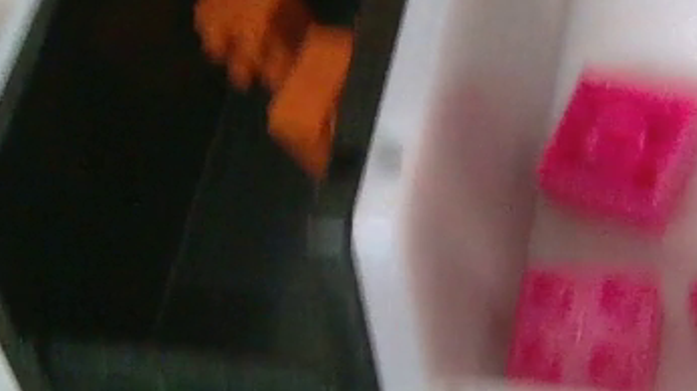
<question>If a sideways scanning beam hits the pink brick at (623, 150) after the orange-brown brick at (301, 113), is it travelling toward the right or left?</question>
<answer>right</answer>
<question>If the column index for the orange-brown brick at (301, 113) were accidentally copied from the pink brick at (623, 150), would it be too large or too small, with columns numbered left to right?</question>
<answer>too large</answer>
